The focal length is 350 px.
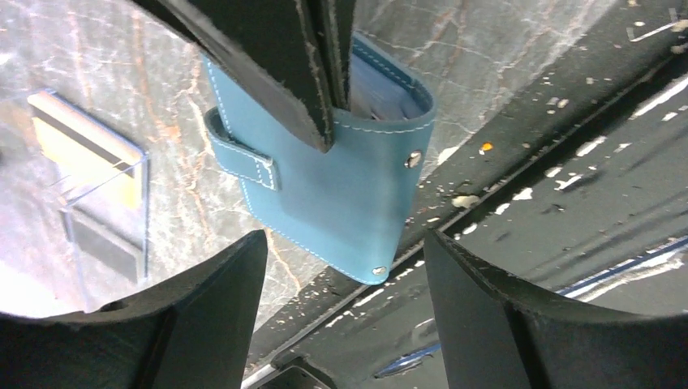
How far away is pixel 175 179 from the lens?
0.255 m

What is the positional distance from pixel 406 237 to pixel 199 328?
146 millimetres

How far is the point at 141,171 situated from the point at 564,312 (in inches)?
11.16

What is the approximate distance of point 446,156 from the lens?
0.168m

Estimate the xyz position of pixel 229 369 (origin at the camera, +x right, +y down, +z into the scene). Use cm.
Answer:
(-3.5, 5.1, 10.2)

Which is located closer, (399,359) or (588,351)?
(588,351)

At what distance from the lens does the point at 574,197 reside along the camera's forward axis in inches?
6.12

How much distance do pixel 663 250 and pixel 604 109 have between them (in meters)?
0.068

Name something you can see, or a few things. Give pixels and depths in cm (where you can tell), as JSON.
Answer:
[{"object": "teal card holder", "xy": [341, 194], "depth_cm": 12.0}, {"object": "black rail", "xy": [568, 162], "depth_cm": 14.8}, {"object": "clear box", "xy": [109, 243]}]

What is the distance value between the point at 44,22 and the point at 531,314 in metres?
0.297

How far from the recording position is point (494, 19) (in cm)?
13.0

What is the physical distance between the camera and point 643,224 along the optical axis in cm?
15.1

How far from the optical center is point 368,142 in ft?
0.327

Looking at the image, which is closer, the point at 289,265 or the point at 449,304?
the point at 449,304

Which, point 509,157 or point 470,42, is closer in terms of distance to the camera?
point 470,42

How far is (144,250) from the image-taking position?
0.334 m

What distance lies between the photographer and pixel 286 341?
1.102ft

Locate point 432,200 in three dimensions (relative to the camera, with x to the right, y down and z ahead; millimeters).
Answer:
(44, 2, 189)
